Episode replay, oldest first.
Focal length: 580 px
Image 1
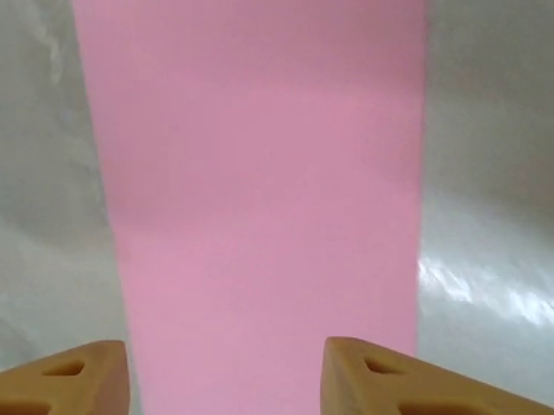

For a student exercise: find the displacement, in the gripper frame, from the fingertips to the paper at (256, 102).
0.2 in to the right, 0.9 in up and 2.2 in forward

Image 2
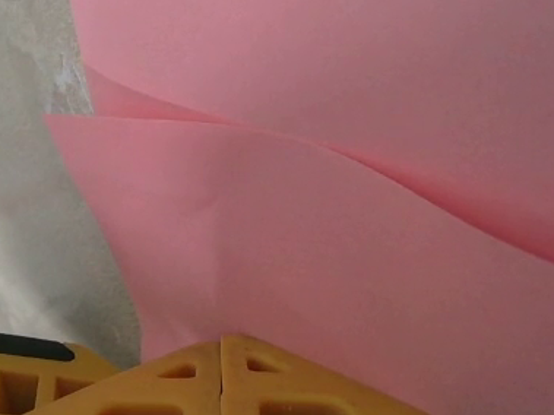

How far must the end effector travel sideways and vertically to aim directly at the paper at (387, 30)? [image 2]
0.6 in to the right and 2.3 in up

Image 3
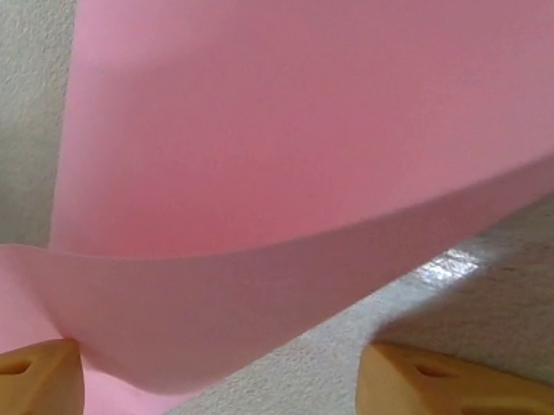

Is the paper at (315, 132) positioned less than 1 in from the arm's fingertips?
no

